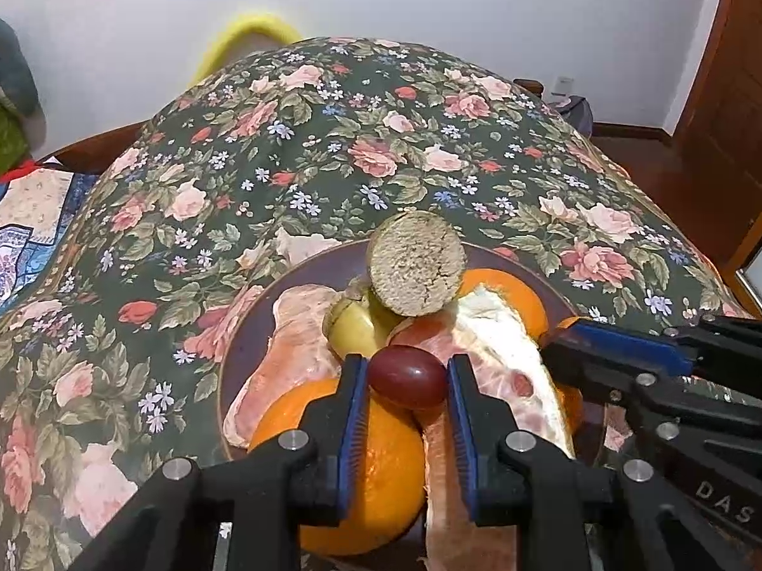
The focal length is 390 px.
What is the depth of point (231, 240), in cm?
28.5
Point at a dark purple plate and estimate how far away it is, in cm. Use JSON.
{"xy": [258, 316], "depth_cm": 20.1}
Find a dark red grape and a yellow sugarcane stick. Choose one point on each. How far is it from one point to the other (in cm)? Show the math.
Dark red grape: at (408, 384), depth ≈ 11.4 cm
Yellow sugarcane stick: at (415, 273), depth ≈ 12.8 cm
Offset across the image ≈ 3.3 cm
Depth offset = 12.8 - 11.4 = 1.4 cm
Straight-line distance = √(offset across the image² + depth offset²) = √(3.3² + 1.4²) = 3.6 cm
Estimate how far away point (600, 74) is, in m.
1.526
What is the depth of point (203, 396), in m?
0.171
